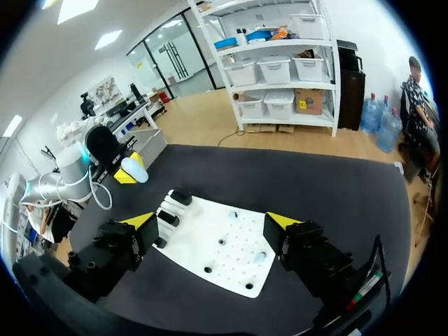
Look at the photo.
Is it the spot at x=132, y=199 or the board near x=218, y=241 that's closer to the camera?
the board near x=218, y=241

I want to know how far the spot at x=329, y=184 is from the camera.
about 25.0 cm

Quick one: the spot at x=168, y=57 nearer the lens than the spot at x=252, y=110? (yes/no)
no

How far from the camera would you say the spot at x=231, y=126 is?
about 196.3 cm

Now find how far the board near x=218, y=241 is from the spot at x=285, y=170.
about 21.9 cm

Which of the two, the spot at x=223, y=111 or the spot at x=285, y=170, is further from the camera?
the spot at x=223, y=111

Determine the distance from the spot at x=132, y=199 to the spot at x=252, y=110.
about 147.4 cm

